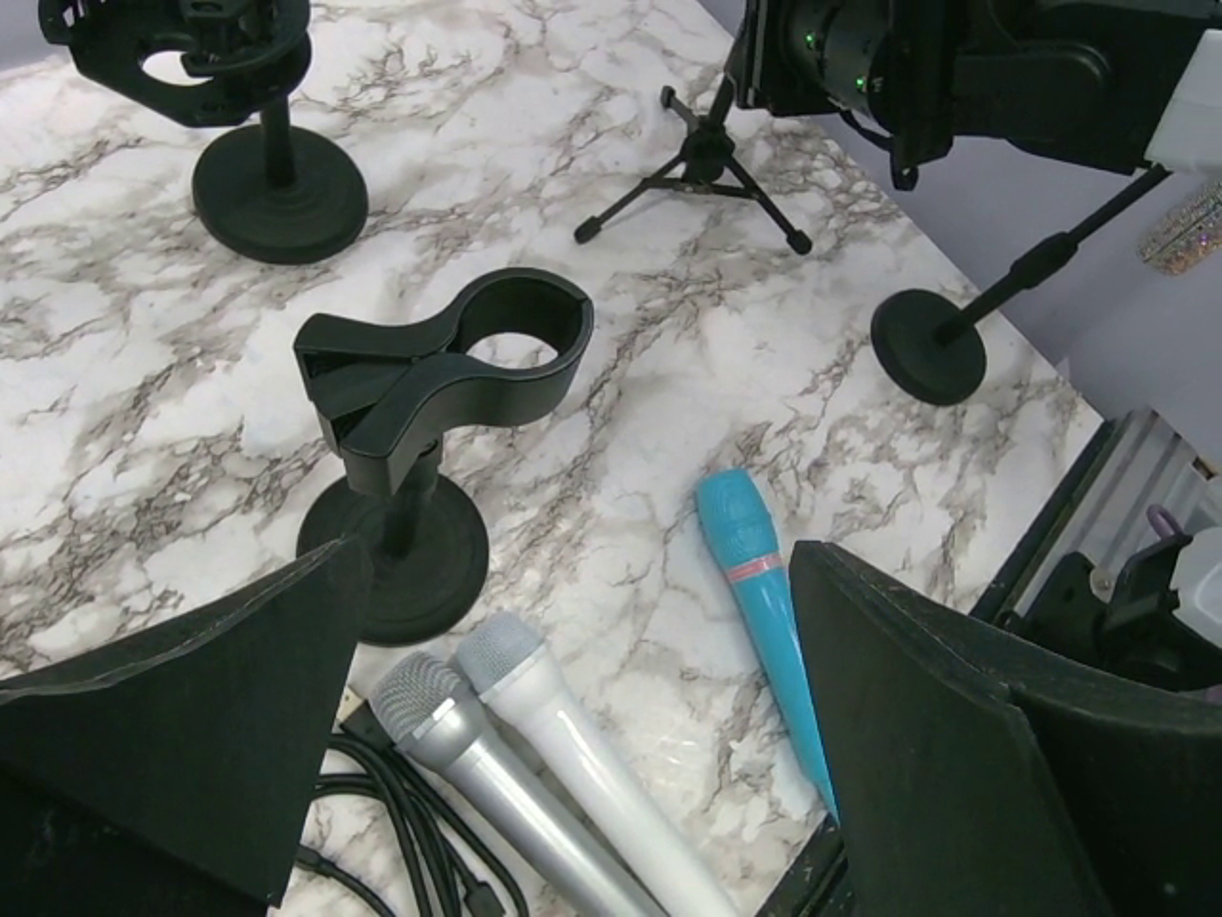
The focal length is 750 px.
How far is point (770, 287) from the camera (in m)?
0.624
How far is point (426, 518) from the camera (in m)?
0.443
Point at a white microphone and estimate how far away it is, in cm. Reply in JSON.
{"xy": [506, 660], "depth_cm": 39.8}
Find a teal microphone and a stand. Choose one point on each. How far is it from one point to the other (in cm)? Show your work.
Teal microphone: at (732, 511), depth ~ 48.1 cm
Stand: at (927, 342), depth ~ 63.6 cm
Gap in the image plane ~ 23.3 cm
Depth gap = 63.6 - 48.1 = 15.5 cm
Distance = sqrt(gap in the image plane**2 + depth gap**2) = sqrt(23.3**2 + 15.5**2) = 28.0 cm
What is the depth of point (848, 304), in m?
0.645
